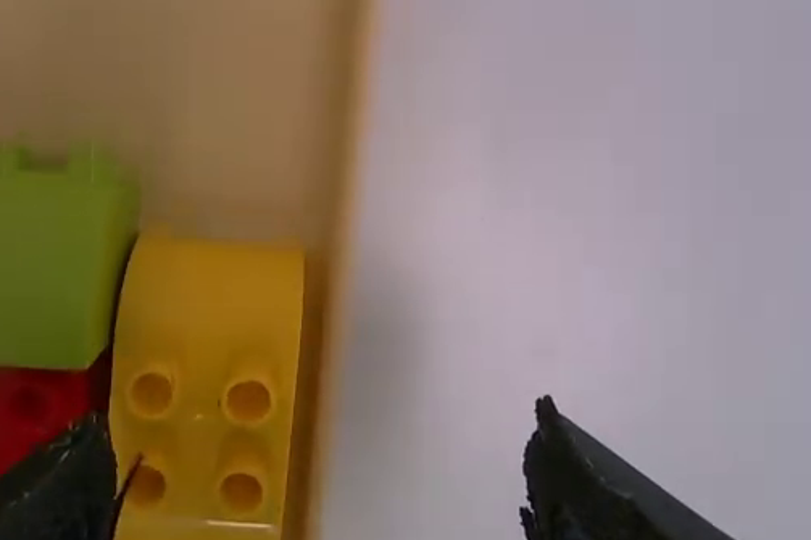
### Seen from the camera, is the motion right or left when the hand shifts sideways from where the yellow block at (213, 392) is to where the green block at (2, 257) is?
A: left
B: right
A

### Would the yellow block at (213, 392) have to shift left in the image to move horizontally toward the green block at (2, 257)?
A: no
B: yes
B

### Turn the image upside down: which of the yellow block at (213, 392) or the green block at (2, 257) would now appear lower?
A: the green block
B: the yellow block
A

